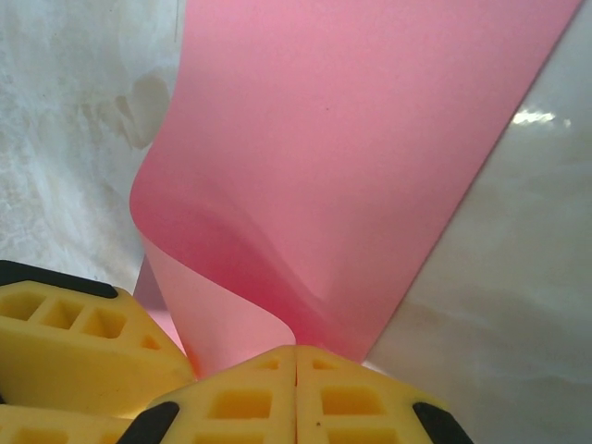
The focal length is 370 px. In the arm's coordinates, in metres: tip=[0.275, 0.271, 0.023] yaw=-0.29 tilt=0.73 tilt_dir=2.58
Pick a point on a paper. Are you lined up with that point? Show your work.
Paper: at (331, 127)
Going straight down, the gripper lands at: (326, 342)
Error right in the picture ≈ 0.002 m
Error up in the picture ≈ 0.058 m
Picture right, in the arm's axes = (cos(yaw), sin(yaw)) = (cos(-0.29), sin(-0.29)) = (0.958, -0.286)
Picture up, in the arm's axes = (-sin(yaw), cos(yaw)) = (0.286, 0.958)
Move = error right · picture right + error up · picture up = 0.002 · (0.958, -0.286) + 0.058 · (0.286, 0.958) = (0.019, 0.055) m
Goal = tip + move = (0.275, 0.271) + (0.019, 0.055) = (0.294, 0.326) m
Length of the move = √(0.019² + 0.055²) = 0.058 m
Lined up (within 0.02 m)? 0.058 ≥ 0.02, so no
